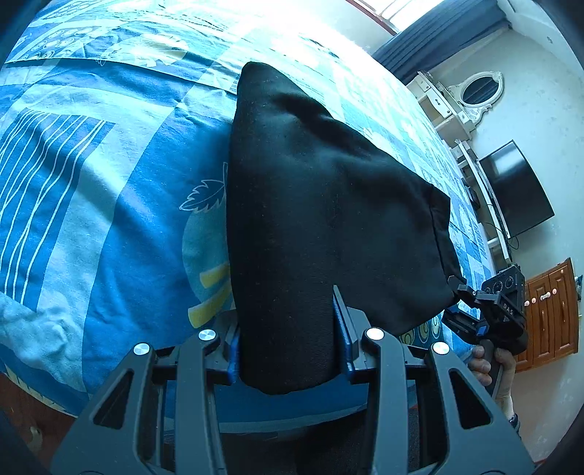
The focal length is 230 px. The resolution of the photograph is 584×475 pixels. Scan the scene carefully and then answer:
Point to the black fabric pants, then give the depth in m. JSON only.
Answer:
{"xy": [321, 204], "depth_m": 0.126}

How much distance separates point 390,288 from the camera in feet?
0.549

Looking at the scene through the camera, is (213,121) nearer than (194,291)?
No

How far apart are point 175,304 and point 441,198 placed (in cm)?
32.1

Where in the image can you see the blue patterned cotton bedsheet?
[91,200]

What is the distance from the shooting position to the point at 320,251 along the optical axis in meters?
0.110

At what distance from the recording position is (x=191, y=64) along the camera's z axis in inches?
7.75

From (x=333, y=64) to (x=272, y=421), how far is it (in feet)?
2.298

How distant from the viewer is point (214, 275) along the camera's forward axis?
0.432 feet

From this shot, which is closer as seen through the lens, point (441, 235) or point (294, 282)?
point (294, 282)

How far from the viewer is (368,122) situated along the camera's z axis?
383 mm

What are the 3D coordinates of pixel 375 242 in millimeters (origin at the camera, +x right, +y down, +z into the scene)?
(69, 5, 177)

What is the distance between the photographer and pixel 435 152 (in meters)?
0.688

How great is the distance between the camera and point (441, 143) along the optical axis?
3.111 ft

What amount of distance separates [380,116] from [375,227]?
41.6cm

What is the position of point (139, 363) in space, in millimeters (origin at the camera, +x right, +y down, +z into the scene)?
(-52, 44, 55)

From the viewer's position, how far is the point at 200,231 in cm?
13.7

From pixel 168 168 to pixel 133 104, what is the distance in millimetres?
90

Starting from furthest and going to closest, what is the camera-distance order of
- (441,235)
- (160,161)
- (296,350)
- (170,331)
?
(441,235) > (160,161) > (170,331) > (296,350)
